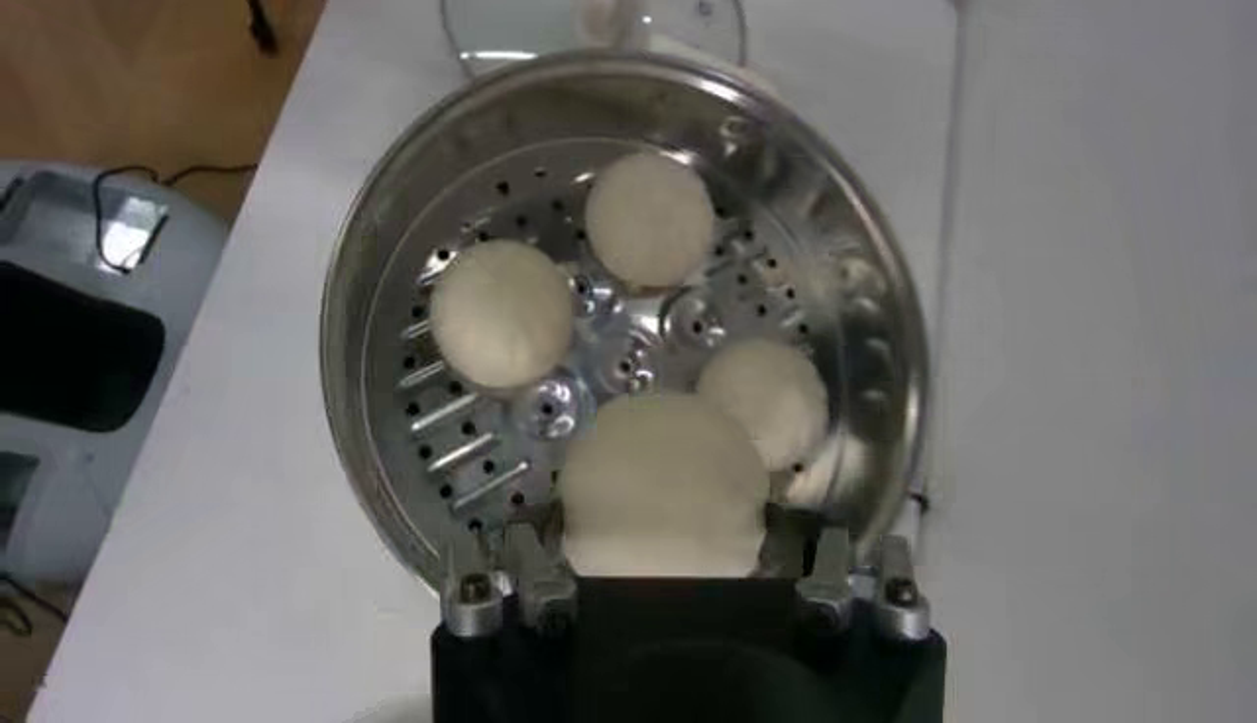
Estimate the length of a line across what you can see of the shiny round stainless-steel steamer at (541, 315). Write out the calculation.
Real size ≈ 28.7 cm
Edges: (324, 328), (914, 295)
Size in pixels = √((914 - 324)² + (328 - 295)²) = 591 px
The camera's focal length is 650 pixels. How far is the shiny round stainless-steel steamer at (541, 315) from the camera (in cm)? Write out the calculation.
Distance = focal length × real size / size in pixels = 650 × 28.7 / 591 = 31.6 cm
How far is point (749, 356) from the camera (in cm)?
34.7
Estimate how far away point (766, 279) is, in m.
0.381
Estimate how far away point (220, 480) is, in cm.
43.8
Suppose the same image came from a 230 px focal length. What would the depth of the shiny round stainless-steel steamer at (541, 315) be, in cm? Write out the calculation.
Distance = focal length × real size / size in pixels = 230 × 28.7 / 591 = 11.2 cm
